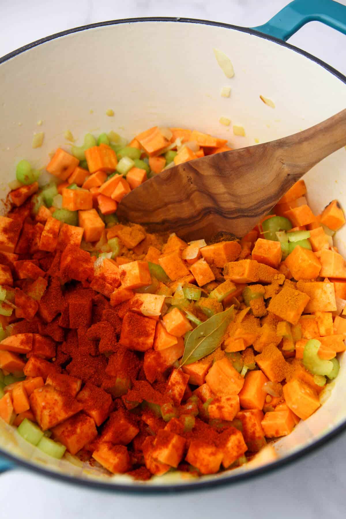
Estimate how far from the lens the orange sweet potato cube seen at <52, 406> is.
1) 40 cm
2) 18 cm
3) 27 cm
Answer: 1)
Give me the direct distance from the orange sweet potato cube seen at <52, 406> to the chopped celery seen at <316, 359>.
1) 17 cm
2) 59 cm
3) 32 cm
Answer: 1)
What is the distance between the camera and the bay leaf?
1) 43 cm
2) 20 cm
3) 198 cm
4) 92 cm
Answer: 1)
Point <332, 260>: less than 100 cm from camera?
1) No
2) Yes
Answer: 2)
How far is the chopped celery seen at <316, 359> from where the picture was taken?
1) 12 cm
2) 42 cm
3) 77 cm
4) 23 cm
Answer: 2)
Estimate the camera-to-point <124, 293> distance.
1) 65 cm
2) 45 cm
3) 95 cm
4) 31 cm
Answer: 2)
